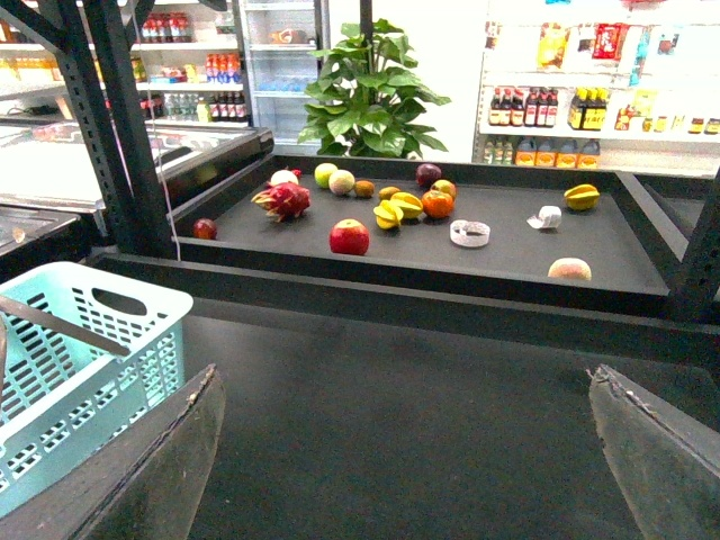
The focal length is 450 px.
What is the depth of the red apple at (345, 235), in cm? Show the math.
Real size ~ 9.0 cm
Edges: (330, 234), (369, 238)
Apparent size = sqrt((369 - 330)**2 + (238 - 234)**2) = 39 px
Depth = focal length * real size / apparent size = 450 * 9.0 / 39 = 103.8 cm
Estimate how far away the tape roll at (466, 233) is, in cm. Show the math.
Real size ~ 9.2 cm
Edges: (450, 234), (488, 234)
Apparent size = 488 - 450 = 38 px
Depth = focal length * real size / apparent size = 450 * 9.2 / 38 = 108.9 cm
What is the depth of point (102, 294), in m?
0.66
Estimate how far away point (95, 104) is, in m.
0.80
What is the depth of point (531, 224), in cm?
120.0
